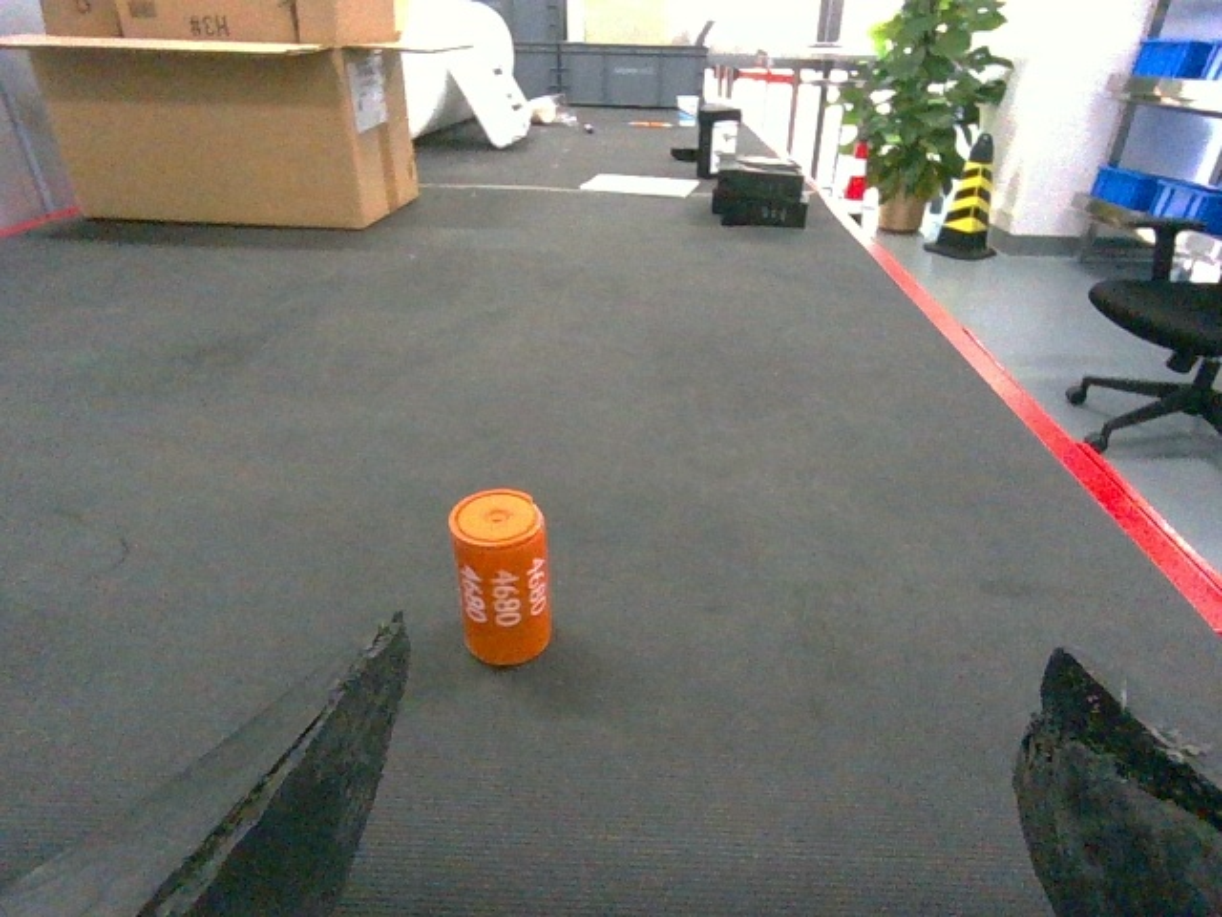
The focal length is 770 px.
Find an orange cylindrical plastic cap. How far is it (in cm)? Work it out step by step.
Pixel: (499, 533)
Endpoints: (492, 489), (516, 664)
Apparent span = sqrt((516 - 492)^2 + (664 - 489)^2) = 177 px
Physical span: about 8.9 cm
Depth = focal length * physical span / apparent span = 770 * 8.9 / 177 = 38.7 cm
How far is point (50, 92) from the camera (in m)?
1.091
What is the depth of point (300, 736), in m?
0.078
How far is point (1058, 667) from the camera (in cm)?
9.3
